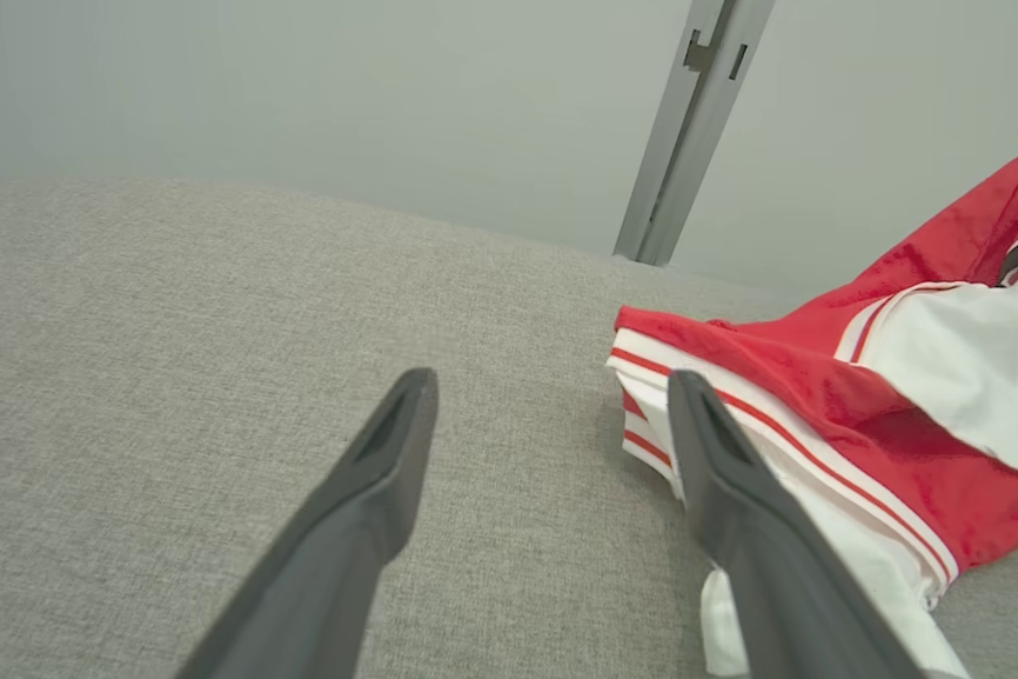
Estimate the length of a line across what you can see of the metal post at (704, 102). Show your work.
Physical size ≈ 7.8 cm
Edge pixels: (665, 87), (730, 113)
Size in the image = √((730 − 665)² + (113 − 87)²) = 70 px
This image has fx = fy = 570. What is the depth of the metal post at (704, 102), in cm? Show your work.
Distance from the camera = focal length × physical size / size in the image = 570 × 7.8 / 70 = 63.5 cm
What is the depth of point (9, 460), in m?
0.19
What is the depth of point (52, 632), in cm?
15.0
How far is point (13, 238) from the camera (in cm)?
28.7
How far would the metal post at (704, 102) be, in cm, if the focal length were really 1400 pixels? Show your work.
Distance from the camera = focal length × physical size / size in the image = 1400 × 7.8 / 70 = 156.0 cm
